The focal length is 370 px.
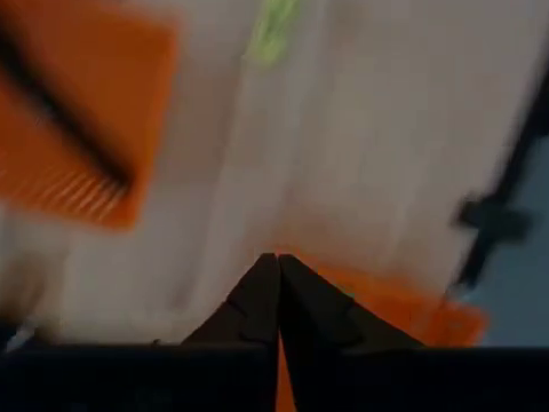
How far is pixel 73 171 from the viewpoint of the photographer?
0.23 m

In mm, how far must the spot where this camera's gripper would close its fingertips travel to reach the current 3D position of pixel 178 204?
163

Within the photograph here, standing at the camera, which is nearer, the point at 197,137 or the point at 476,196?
the point at 197,137

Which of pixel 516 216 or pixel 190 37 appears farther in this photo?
pixel 516 216

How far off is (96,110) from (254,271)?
0.19 metres

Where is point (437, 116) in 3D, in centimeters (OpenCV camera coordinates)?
(11.3, -6.3, 26.7)

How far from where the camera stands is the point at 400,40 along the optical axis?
24.9 centimetres

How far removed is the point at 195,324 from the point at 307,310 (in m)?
0.23

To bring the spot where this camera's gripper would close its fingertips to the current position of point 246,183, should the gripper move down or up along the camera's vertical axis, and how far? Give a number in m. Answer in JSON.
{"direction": "up", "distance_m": 0.036}

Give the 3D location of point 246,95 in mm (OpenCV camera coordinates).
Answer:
(-19, -73, 244)

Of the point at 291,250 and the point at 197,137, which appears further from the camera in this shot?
the point at 291,250

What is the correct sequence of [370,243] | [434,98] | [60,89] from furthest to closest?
1. [370,243]
2. [434,98]
3. [60,89]

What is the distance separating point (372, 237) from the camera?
0.28 metres

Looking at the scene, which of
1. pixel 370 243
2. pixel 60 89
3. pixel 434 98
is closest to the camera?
pixel 60 89

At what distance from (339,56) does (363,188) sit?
92 mm

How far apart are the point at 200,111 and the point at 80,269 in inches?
5.63

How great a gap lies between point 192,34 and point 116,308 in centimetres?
20.1

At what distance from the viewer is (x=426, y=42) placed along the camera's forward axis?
0.827 ft

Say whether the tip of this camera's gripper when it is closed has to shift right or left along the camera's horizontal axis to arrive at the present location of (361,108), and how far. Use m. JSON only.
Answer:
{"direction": "right", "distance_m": 0.057}

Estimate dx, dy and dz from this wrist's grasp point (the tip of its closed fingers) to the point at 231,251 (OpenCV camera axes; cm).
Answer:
(-3.4, 1.3, 16.1)

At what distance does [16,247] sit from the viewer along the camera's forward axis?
0.25 m

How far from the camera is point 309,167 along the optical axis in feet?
0.86

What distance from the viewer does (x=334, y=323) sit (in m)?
0.07

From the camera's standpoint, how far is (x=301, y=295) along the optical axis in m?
0.08

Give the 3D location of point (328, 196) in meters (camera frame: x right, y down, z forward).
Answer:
(0.038, -0.007, 0.271)

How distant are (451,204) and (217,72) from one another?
195 mm

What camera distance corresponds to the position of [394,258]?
0.958 feet
